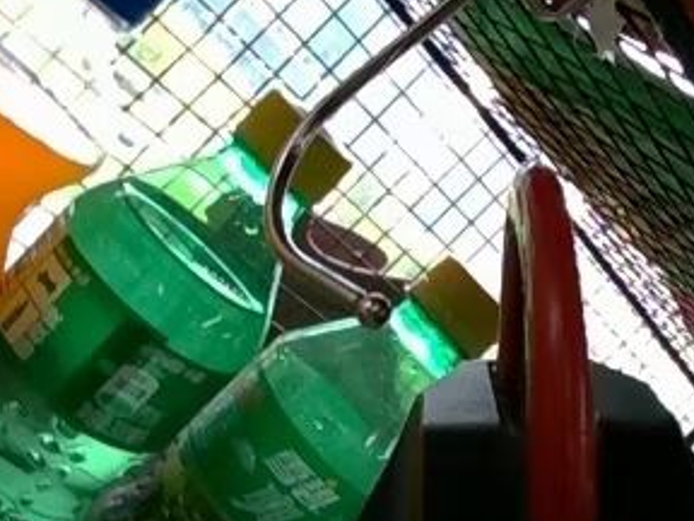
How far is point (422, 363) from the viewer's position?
0.928 ft

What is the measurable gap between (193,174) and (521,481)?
190 millimetres

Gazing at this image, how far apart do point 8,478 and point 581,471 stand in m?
0.204

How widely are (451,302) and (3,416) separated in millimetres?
127

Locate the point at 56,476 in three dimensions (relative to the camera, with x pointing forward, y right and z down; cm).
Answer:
(24.0, -7.1, 5.3)

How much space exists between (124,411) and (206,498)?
56 mm

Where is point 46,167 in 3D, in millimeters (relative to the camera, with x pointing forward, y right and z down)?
(224, -67, -21)

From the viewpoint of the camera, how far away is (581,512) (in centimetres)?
6.6

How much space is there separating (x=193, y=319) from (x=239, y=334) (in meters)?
0.014

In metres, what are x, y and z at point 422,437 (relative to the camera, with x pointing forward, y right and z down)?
(0.073, 0.006, 0.014)

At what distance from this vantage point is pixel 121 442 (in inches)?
9.41

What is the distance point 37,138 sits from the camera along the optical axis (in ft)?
0.723

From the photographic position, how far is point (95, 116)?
0.232 meters

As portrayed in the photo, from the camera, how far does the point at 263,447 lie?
271 mm

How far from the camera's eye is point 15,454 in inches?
9.39

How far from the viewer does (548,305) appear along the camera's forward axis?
7.2 cm

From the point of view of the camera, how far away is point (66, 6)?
221 millimetres
